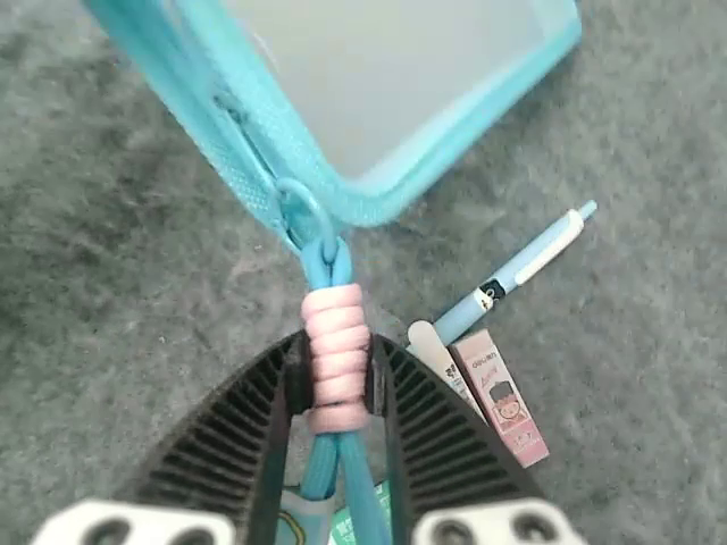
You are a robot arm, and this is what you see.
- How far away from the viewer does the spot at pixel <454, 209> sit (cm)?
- 23.4 centimetres
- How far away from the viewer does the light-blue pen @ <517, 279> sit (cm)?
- 22.5 centimetres
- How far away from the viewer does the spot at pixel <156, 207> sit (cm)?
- 20.9 centimetres
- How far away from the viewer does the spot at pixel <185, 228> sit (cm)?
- 21.0 centimetres
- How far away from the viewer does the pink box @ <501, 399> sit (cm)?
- 21.3 centimetres
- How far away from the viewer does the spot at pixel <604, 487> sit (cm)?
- 23.1 centimetres
